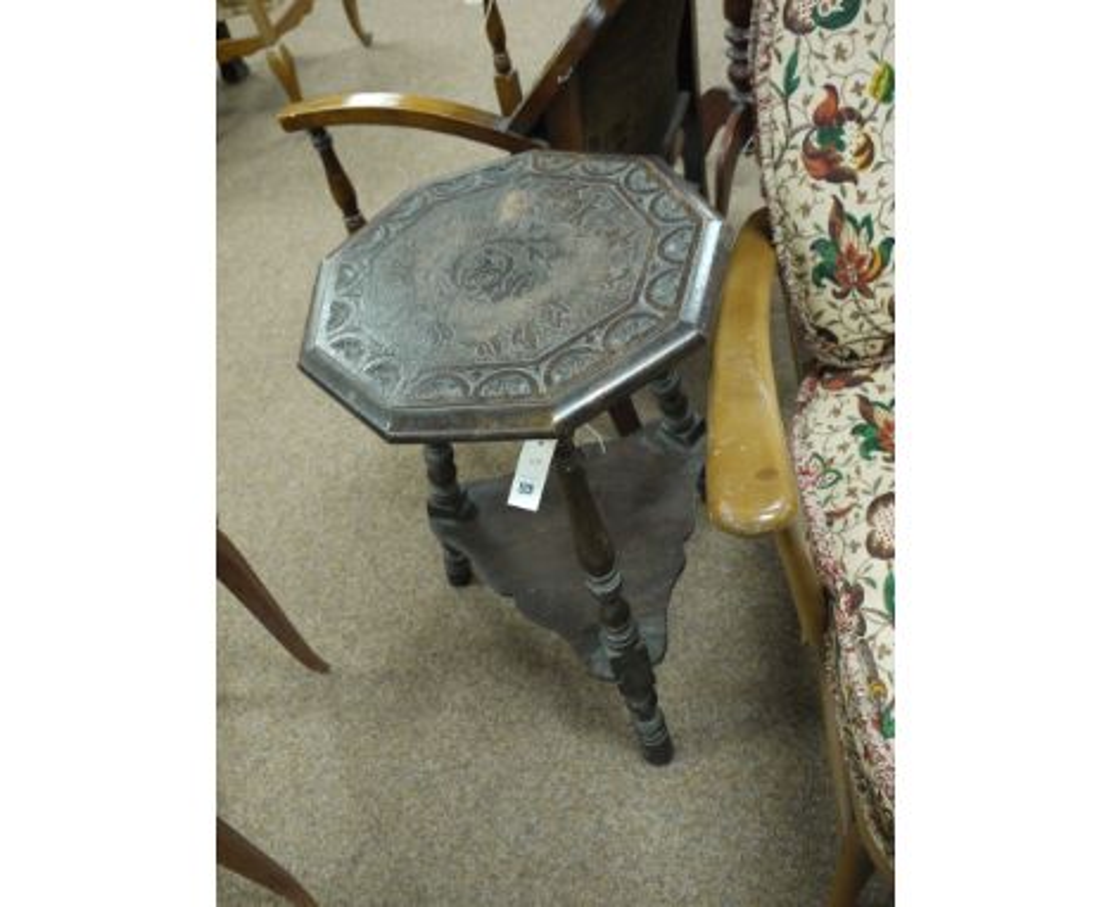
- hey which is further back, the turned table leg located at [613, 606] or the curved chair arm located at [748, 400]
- the turned table leg
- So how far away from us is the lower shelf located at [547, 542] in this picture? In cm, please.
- 189.9 cm
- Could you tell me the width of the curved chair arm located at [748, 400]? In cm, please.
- 6.5 cm
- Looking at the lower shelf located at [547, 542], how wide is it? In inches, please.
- 12.7 in
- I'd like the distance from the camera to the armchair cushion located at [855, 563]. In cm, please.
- 137.8 cm
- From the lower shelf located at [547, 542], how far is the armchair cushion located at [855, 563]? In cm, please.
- 61.2 cm
